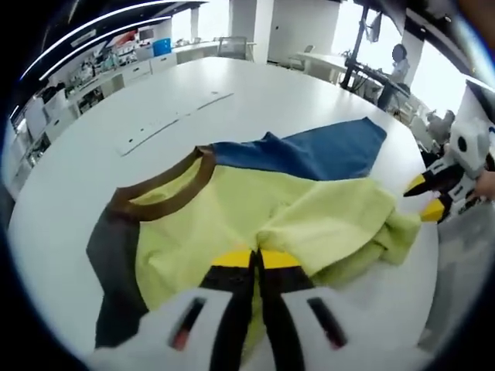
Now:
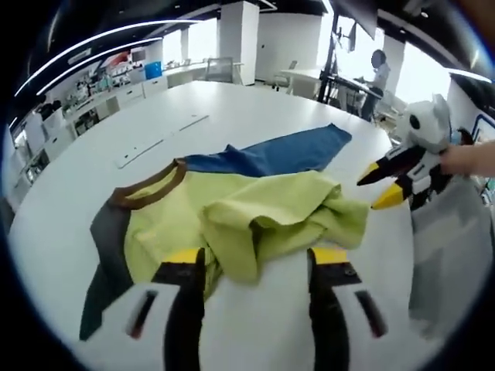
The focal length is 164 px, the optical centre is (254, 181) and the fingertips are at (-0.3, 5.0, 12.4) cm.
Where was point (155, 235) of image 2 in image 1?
[176, 260]
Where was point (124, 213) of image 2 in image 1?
[130, 225]
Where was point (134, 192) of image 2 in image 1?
[143, 194]
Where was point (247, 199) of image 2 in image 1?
[310, 212]
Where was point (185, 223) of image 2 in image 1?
[218, 242]
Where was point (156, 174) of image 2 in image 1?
[173, 167]
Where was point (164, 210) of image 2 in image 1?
[187, 223]
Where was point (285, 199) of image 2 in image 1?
[350, 214]
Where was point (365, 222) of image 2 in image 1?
[414, 240]
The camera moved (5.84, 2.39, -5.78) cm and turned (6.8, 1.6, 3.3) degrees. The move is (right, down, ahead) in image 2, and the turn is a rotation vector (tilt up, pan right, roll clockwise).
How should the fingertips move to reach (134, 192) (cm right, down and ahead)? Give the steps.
Same point in image 1: (143, 194)
Lens distortion: large, but it has little effect on this depth
Without the rotation = (143, 194) rotated by (-6.8, -1.6, -3.3) degrees = (135, 221)
Disparity in y = 221 - 192 = 29 px
Pixels from centre = 221 - 181 = 40 px
Depth = (focal length * move down - pixels from centre * move ahead) / disparity = (164 * 2.39 - 40 * (-5.78)) / 29 = (391.96 - (-231.2)) / 29 = 623.16 / 29 = 21.5 cm
Right of the camera ≈ -19.6 cm
Down from the camera ≈ 1.8 cm
From the fingertips = (right, down, depth) - fingertips = (-19.6, 1.8, 21.5) - (-0.3, 5.0, 12.4) = (-19.3, -3.2, 9.1) cm
Between the fingers? no
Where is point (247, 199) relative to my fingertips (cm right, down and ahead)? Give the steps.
Same point in image 1: (310, 212)
Lens distortion: small
Without the rotation = (310, 212) rotated by (-6.8, -1.6, -3.3) degrees = (309, 229)
Disparity in x = 309 - 247 = 62 px
Pixels from centre = 309 - 254 = 55 px
Depth = (focal length * move right - pixels from centre * move ahead) / disparity = (164 * 5.84 - 55 * (-5.78)) / 62 = (957.76 - (-317.9)) / 62 = 1275.66 / 62 = 20.6 cm
Right of the camera = (x - centre x) * depth / focal length = (247 - 254) * 20.6 / 164 = -0.9 cm
Down from the camera = (y - centre y) * depth / focal length = (199 - 181) * 20.6 / 164 = 2.3 cm
From the fingertips = (right, down, depth) - fingertips = (-0.9, 2.3, 20.6) - (-0.3, 5.0, 12.4) = (-0.6, -2.7, 8.2) cm
Between the fingers? no
